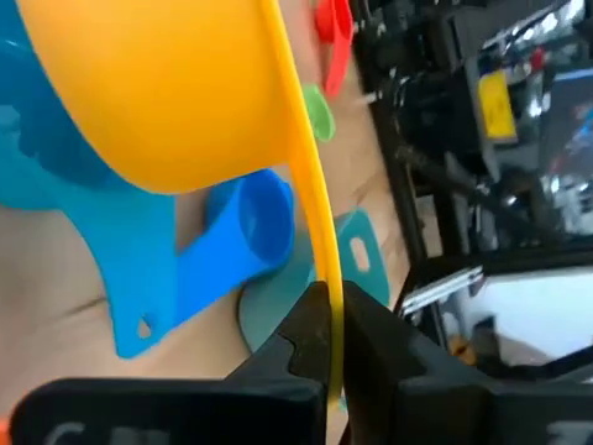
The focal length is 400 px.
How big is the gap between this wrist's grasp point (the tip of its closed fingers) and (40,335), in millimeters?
121

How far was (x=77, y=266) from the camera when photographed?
6.81 inches

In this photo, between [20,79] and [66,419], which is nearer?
[66,419]

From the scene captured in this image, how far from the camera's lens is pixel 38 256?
15.9 centimetres

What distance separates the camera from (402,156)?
656mm

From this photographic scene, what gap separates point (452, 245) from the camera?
961 mm

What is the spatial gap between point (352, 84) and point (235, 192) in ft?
1.382

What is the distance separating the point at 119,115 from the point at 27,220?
10.3cm

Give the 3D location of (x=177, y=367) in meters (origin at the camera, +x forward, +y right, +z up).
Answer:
(0.212, -0.064, -0.078)

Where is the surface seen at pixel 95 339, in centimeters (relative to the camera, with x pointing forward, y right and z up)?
(17.4, -8.8, -5.2)

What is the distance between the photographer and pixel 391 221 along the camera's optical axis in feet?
2.150

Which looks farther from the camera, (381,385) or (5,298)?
(5,298)

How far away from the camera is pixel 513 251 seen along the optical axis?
2.083 ft

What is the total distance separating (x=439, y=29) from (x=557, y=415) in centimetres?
62.9

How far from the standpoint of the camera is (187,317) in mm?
193

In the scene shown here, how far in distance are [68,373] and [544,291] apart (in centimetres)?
340.2

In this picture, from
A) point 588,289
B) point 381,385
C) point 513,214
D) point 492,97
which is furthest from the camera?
point 588,289

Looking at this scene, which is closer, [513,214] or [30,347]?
[30,347]

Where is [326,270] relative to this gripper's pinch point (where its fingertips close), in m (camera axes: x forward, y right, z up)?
(-0.017, -0.002, 0.009)

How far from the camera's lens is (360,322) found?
79 millimetres

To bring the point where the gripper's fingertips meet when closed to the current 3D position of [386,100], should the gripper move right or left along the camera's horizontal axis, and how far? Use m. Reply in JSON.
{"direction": "right", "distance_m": 0.135}

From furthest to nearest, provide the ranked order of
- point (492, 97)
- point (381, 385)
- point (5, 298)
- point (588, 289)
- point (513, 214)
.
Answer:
point (588, 289)
point (492, 97)
point (513, 214)
point (5, 298)
point (381, 385)

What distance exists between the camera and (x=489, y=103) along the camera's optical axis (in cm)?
99.3

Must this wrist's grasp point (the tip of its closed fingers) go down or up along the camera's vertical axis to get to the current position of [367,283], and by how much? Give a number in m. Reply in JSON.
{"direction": "down", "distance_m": 0.037}

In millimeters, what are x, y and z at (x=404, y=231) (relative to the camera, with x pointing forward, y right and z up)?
(703, 189, -17)

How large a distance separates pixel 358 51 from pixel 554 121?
2.052ft

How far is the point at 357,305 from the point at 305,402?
2.17 inches
